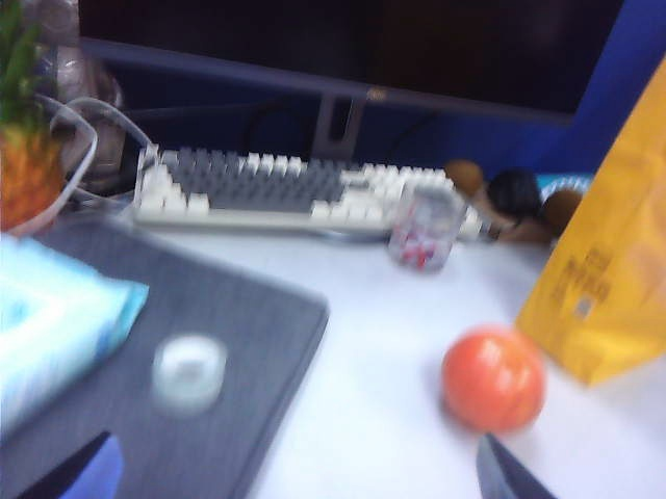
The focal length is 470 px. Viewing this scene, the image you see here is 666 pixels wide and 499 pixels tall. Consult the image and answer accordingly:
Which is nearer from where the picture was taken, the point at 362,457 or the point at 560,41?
the point at 362,457

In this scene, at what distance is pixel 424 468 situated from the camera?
33.2cm

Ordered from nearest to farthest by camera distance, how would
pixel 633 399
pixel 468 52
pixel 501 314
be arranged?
pixel 633 399 → pixel 501 314 → pixel 468 52

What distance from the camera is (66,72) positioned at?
479mm

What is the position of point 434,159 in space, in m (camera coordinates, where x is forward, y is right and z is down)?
(0.775, 0.152, -0.150)

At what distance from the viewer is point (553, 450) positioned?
369 mm

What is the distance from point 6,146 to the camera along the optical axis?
0.40m

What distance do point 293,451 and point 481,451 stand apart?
0.26 metres

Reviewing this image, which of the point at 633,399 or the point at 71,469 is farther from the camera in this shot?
the point at 633,399

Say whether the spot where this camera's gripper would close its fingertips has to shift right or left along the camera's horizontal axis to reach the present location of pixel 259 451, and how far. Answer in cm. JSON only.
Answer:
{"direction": "left", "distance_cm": 4.2}

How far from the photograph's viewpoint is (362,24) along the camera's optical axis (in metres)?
0.51

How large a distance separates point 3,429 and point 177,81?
45.2 cm

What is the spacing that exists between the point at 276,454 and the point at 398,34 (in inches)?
17.59

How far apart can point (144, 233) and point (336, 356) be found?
0.866ft

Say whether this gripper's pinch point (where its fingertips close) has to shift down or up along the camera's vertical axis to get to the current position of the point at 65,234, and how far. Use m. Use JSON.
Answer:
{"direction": "up", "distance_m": 0.053}

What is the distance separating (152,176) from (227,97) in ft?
0.50

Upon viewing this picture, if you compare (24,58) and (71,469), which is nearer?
(71,469)

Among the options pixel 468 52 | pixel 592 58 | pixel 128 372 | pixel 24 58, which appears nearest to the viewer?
pixel 128 372

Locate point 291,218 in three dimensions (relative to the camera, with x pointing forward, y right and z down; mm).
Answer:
(563, -60, -38)

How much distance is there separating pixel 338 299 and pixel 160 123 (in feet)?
1.09

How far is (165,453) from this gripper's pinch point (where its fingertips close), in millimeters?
217

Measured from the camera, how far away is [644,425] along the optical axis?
415 millimetres

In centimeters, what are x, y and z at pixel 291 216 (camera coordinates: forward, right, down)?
(56.3, -6.0, -4.1)

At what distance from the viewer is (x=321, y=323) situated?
16.17 inches

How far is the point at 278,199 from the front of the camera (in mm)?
577

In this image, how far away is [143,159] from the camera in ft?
1.86

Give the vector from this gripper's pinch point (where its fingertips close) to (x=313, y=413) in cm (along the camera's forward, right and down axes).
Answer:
(25.9, -1.2, 8.4)
